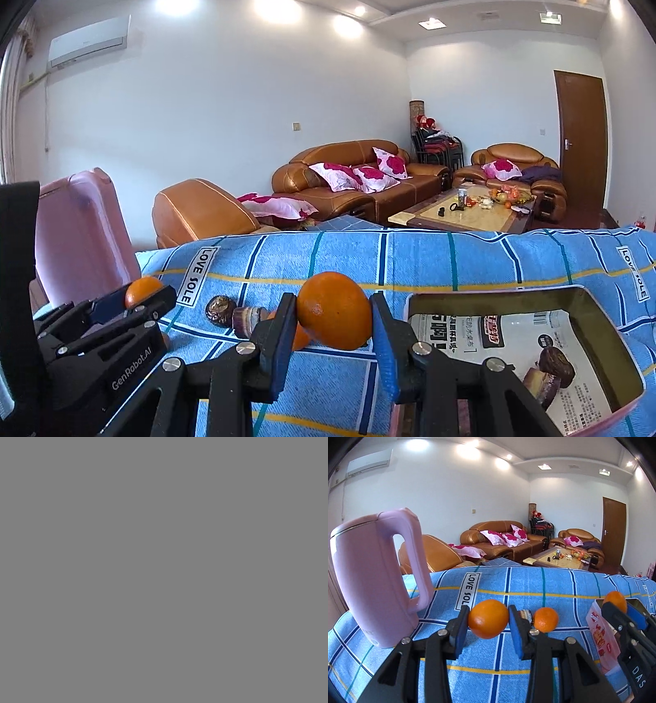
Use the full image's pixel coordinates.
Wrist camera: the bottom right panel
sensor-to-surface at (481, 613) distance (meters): 0.10
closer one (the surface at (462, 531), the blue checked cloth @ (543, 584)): blue checked cloth @ (543, 584)
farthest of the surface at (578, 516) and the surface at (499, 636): surface at (578, 516)
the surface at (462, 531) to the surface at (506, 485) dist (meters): 1.93
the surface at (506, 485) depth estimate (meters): 2.73
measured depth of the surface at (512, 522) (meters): 2.99
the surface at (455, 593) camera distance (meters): 0.25
